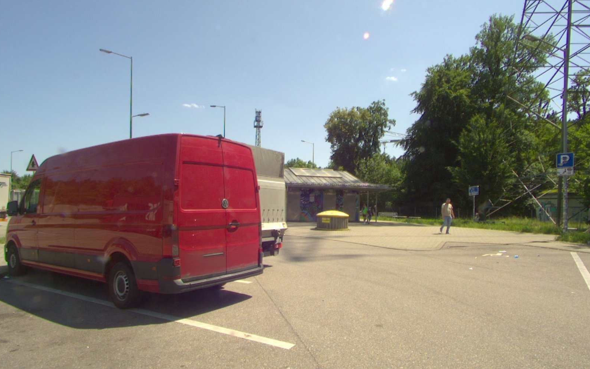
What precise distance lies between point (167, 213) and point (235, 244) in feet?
4.00

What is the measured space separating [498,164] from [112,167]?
32.3 metres

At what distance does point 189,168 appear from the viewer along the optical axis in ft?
16.5

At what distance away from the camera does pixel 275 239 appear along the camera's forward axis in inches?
355

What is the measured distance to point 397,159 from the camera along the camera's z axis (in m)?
56.6

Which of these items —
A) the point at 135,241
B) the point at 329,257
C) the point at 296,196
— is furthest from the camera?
the point at 296,196

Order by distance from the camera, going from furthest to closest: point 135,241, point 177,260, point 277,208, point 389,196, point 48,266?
point 389,196, point 277,208, point 48,266, point 135,241, point 177,260

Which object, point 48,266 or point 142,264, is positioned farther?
point 48,266

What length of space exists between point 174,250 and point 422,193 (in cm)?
5303

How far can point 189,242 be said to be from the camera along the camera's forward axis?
4.91 m

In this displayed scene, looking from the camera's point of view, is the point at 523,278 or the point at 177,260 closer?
the point at 177,260

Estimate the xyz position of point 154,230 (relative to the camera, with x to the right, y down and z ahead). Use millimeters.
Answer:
(-1940, 603, 4918)

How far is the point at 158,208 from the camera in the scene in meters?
4.95

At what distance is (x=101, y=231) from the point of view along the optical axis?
5.68 metres

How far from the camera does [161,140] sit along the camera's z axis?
514 cm

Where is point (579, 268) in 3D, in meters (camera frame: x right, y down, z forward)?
(7.06, 2.01, 9.11)

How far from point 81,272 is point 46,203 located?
1.97 meters

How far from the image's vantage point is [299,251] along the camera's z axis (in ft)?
40.9

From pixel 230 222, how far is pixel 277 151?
411 cm

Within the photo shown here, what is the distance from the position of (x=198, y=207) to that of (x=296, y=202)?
951 inches

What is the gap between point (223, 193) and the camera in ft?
18.0

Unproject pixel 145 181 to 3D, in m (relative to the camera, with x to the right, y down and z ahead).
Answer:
(-2.17, -0.03, 5.21)

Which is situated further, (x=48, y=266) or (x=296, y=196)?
(x=296, y=196)
